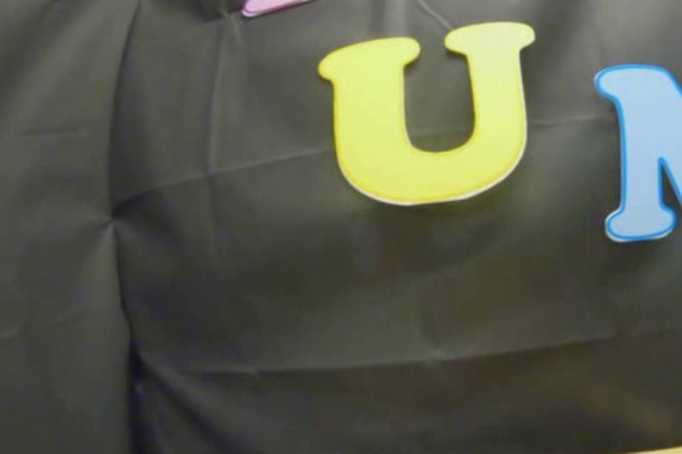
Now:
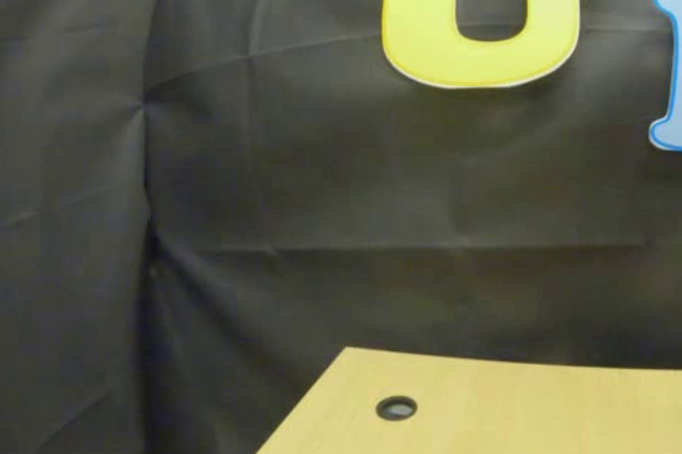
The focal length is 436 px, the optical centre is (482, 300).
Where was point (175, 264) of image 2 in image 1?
[161, 384]
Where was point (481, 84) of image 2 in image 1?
[437, 198]
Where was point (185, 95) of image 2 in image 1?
[151, 213]
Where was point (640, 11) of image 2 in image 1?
[584, 97]
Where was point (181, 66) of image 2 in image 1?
[144, 182]
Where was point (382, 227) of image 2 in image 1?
[357, 344]
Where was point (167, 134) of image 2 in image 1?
[138, 254]
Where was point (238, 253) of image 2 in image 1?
[221, 372]
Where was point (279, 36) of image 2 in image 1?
[237, 153]
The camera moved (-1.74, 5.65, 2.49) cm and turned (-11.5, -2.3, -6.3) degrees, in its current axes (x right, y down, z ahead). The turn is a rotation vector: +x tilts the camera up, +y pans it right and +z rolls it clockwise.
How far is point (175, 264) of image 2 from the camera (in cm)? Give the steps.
In image 1: (161, 384)
Lens distortion: too large to triangulate
Depth ≈ 78.5 cm
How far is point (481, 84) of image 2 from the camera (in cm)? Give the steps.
In image 1: (437, 198)
Lens distortion: too large to triangulate
Depth ≈ 60.1 cm
